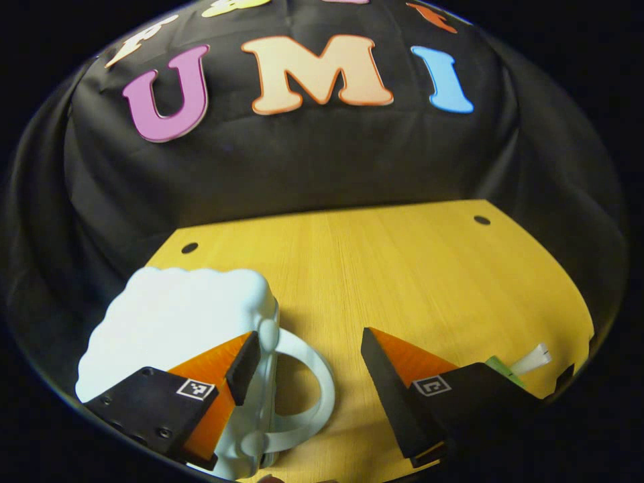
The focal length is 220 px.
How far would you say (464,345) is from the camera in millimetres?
260

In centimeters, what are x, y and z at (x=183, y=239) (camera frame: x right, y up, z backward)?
(-46.9, 0.8, -62.0)

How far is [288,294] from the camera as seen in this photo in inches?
16.00

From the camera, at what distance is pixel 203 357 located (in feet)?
0.31

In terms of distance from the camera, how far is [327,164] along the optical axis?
0.54 meters

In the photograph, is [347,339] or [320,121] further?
[320,121]

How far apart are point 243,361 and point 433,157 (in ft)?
2.23

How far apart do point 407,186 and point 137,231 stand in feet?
3.30

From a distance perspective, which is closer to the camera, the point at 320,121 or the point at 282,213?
the point at 320,121

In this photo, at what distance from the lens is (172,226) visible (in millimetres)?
648

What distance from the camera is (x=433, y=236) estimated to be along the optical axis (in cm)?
50.8

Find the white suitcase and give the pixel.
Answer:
(181,321)

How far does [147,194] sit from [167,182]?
0.12 meters

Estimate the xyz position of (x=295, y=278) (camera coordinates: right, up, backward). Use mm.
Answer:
(-55, -89, -442)

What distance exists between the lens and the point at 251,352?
0.401ft

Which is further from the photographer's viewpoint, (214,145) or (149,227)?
(149,227)

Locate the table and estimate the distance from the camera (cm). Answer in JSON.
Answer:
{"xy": [416, 267], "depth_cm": 42.7}

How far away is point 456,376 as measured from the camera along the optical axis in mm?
68

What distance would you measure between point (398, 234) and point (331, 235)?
175 mm
